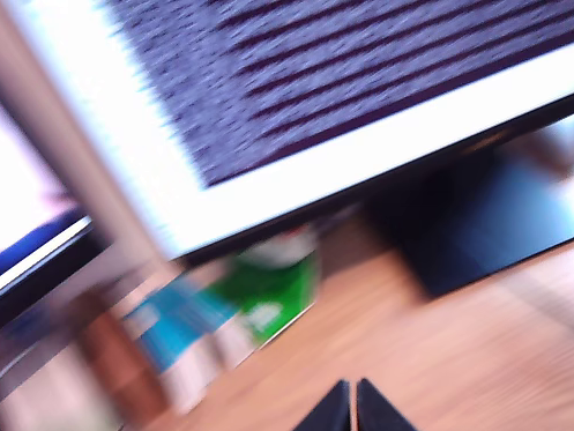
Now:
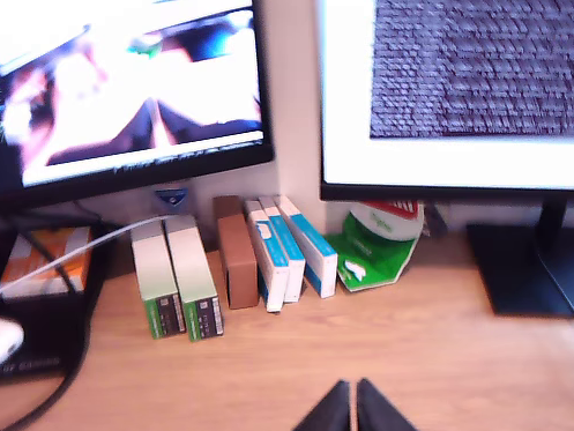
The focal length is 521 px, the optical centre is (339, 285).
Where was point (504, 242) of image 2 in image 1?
[406, 206]
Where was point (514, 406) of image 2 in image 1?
[482, 410]
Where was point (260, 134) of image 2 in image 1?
[84, 221]
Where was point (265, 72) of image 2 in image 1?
[50, 153]
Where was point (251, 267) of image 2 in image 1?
[141, 376]
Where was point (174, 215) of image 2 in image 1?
[38, 342]
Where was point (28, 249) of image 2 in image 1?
out of view
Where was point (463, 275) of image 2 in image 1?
[381, 263]
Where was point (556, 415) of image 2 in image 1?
[528, 401]
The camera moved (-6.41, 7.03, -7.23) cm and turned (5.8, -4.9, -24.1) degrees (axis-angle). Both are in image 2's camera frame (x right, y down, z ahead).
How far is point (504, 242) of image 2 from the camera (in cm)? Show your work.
Same point in image 1: (406, 206)
Lens distortion: small
Without the rotation = (406, 206) rotated by (-5.8, 4.9, 24.1) degrees = (466, 301)
Shift in y = 301 - 242 = 59 px
Pixels from centre = 301 - 285 = 16 px
Depth = (focal length * move down - pixels from centre * move ahead) / shift = (521 * 7.03 - 16 * (-7.23)) / 59 = (3662.63 - (-115.68)) / 59 = 3778.31 / 59 = 64.0 cm
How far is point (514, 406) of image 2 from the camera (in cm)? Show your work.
Same point in image 1: (482, 410)
Lens distortion: small
Without the rotation = (482, 410) rotated by (-5.8, 4.9, 24.1) degrees = (456, 530)
Shift in y = 530 - 406 = 124 px
Pixels from centre = 530 - 285 = 245 px
Depth = (focal length * move down - pixels from centre * move ahead) / shift = (521 * 7.03 - 245 * (-7.23)) / 124 = (3662.63 - (-1771.35)) / 124 = 5433.98 / 124 = 43.8 cm
